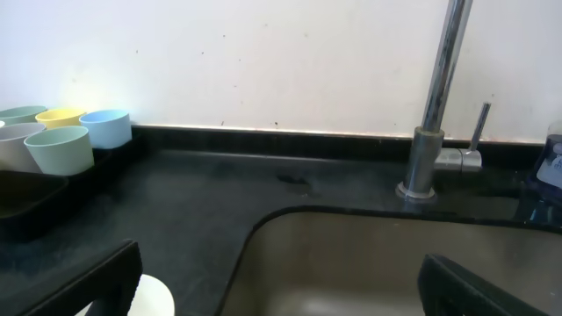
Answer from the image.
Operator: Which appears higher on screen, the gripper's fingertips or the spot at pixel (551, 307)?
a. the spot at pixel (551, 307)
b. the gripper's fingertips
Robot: b
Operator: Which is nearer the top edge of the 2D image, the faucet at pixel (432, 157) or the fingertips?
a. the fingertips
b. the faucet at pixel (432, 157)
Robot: b
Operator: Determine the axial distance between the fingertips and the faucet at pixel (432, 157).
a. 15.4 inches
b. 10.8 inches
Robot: b
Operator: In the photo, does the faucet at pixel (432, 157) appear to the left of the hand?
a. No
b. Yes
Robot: a
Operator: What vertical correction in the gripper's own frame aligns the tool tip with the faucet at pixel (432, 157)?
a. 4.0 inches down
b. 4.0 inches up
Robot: a
